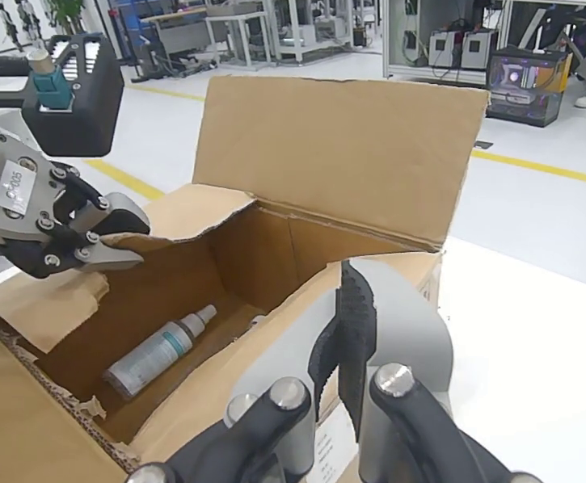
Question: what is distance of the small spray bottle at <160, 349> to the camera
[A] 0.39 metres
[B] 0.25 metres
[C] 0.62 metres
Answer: A

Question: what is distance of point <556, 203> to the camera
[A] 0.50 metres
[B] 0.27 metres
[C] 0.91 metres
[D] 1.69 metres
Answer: D

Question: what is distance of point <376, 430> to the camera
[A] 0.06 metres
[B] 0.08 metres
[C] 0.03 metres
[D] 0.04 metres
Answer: B

